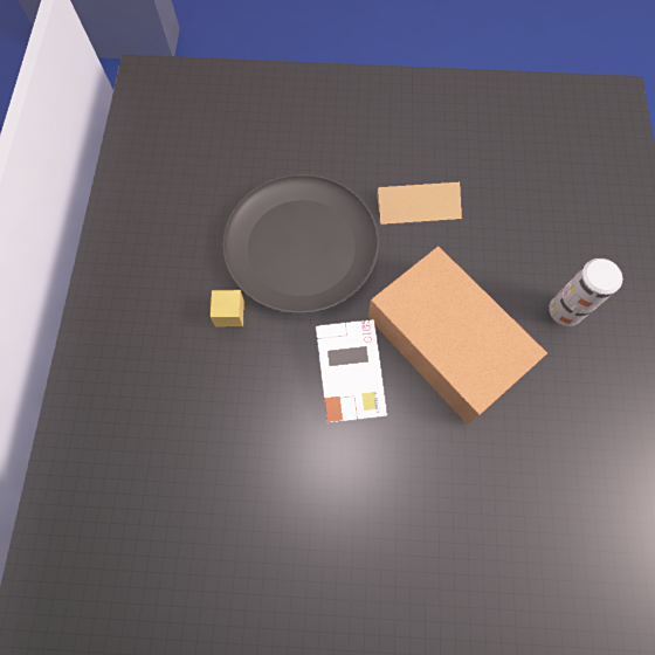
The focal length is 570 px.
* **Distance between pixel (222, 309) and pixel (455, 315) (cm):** 34 cm
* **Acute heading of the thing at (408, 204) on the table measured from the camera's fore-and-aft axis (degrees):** 86°
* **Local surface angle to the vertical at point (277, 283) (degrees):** 90°
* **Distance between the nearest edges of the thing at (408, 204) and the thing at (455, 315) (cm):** 8 cm
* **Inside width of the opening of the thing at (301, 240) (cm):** 24 cm
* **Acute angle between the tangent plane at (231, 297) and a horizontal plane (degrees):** 0°
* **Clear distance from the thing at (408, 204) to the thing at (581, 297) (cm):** 20 cm
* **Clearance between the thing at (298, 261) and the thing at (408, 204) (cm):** 2 cm
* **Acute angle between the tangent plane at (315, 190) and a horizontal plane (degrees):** 23°
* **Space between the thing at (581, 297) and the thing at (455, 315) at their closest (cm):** 8 cm
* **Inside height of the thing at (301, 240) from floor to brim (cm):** 2 cm
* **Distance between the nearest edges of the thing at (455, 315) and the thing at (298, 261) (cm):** 4 cm
